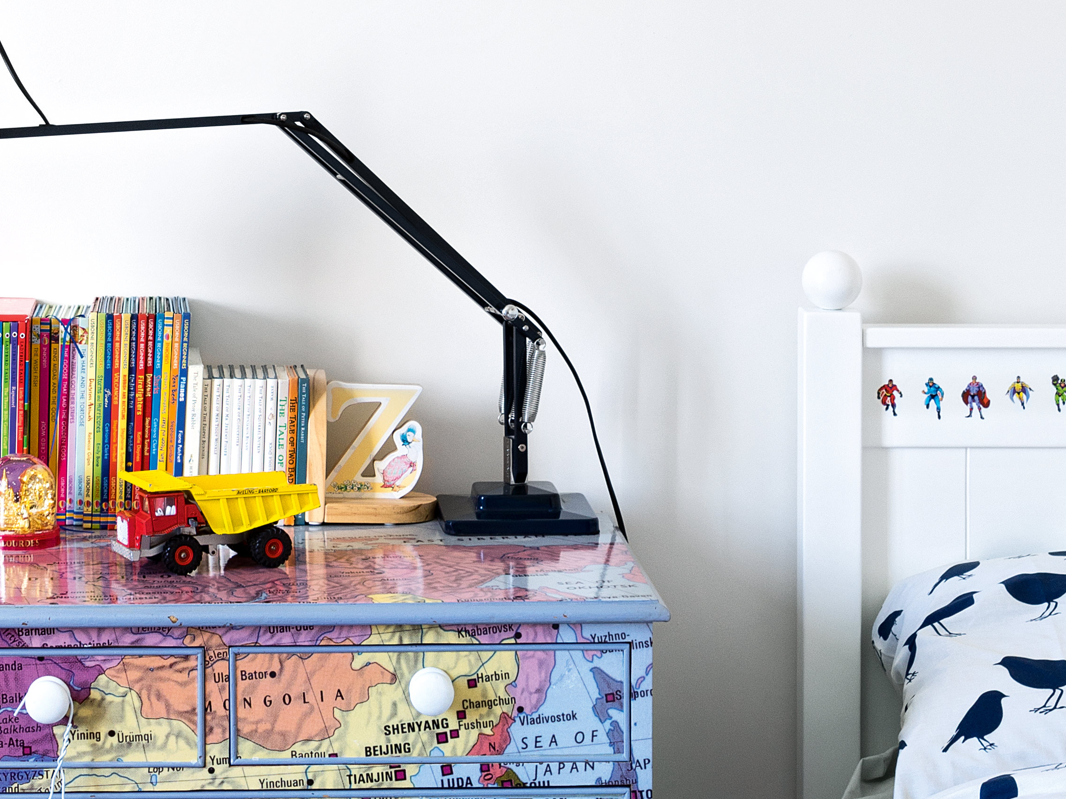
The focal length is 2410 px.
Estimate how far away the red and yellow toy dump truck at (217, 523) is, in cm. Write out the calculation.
Edges: (116, 502), (320, 505)
True size ≈ 19.7 cm
Size in the image = √((320 − 116)² + (505 − 502)²) = 204 px
Depth = focal length × true size / size in the image = 2410 × 19.7 / 204 = 232.7 cm
